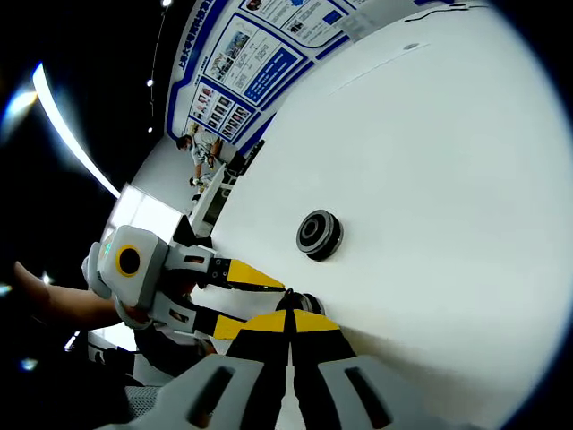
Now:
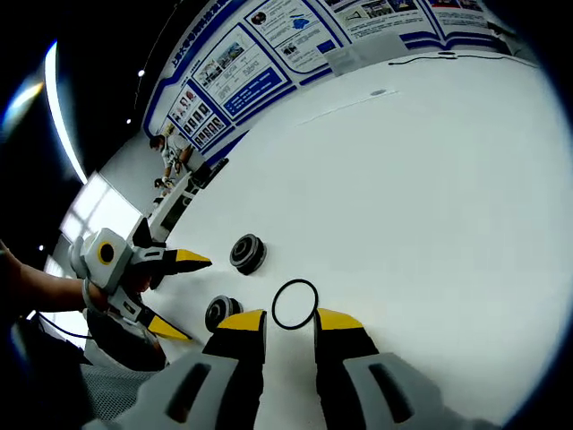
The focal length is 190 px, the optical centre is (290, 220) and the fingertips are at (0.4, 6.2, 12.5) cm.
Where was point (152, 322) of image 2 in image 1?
[217, 327]
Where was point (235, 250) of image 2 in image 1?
[302, 232]
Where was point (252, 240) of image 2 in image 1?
[324, 217]
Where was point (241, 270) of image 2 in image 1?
[314, 256]
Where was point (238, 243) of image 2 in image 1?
[306, 222]
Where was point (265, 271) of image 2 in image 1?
[344, 254]
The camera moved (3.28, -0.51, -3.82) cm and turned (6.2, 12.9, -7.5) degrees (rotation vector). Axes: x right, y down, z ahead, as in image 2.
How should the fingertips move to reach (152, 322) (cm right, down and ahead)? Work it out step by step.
Same point in image 1: (217, 327)
Lens distortion: too large to triangulate
Depth by eye: about 14.5 cm
Right of the camera: about -15.2 cm
Down from the camera: about 11.3 cm
Offset = (right, down, depth) - fingertips = (-15.2, 11.3, 14.5) - (0.4, 6.2, 12.5) = (-15.6, 5.1, 2.0) cm
Would the fingertips close on that exact spot? no
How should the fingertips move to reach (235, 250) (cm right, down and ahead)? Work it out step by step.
Same point in image 1: (302, 232)
Lens distortion: too large to triangulate
Depth by eye: about 20.6 cm
Right of the camera: about -6.2 cm
Down from the camera: about 3.3 cm
Offset = (right, down, depth) - fingertips = (-6.2, 3.3, 20.6) - (0.4, 6.2, 12.5) = (-6.6, -2.9, 8.1) cm
Would the fingertips close on that exact spot? no
